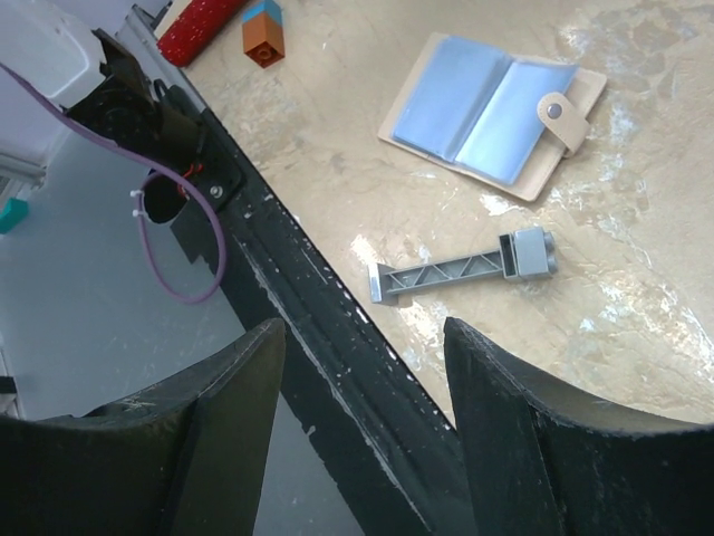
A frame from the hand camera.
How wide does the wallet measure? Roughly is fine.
Around 0.10 m
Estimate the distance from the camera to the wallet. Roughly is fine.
Around 0.34 m
